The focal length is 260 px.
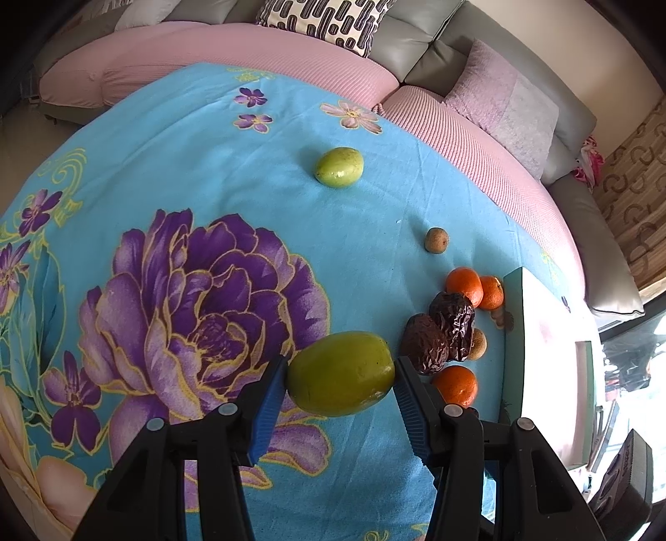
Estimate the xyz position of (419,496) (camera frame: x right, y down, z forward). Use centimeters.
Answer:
(6.0, 14.7, 13.5)

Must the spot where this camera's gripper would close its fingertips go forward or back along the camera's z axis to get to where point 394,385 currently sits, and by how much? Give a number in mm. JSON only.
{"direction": "back", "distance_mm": 21}

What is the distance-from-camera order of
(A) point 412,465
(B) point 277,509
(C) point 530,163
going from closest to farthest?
1. (B) point 277,509
2. (A) point 412,465
3. (C) point 530,163

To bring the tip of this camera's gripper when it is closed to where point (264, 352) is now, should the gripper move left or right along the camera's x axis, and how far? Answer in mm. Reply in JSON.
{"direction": "left", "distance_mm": 42}

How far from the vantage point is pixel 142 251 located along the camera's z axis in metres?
0.13

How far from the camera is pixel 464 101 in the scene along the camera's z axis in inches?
19.98

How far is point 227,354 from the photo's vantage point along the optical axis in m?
0.13

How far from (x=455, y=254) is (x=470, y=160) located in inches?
11.60

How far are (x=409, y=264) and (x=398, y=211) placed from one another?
0.202 ft

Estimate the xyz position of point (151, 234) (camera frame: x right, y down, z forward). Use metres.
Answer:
(-0.126, -0.040, 0.136)

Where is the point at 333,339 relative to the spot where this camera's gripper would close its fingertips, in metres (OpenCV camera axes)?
(-0.002, -0.014, -0.019)

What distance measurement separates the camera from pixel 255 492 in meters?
0.11

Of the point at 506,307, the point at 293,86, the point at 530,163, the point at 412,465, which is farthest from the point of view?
the point at 530,163

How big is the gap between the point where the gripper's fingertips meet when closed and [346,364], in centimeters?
2.8

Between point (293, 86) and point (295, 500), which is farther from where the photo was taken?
point (293, 86)

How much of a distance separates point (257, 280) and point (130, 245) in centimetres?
9.6

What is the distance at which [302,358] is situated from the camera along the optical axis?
0.358 feet

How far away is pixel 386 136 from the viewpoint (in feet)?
0.97

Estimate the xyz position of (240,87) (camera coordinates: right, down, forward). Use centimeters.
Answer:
(-12.7, -26.9, 23.3)

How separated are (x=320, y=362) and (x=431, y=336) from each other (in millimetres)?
88

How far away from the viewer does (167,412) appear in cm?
10.5

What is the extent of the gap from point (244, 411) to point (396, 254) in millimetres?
178

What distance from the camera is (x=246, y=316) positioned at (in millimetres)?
145

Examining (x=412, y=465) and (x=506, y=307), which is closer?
(x=412, y=465)

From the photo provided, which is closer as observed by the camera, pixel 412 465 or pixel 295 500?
pixel 295 500

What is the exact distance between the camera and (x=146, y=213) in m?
0.14

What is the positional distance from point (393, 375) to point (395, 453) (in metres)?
0.08
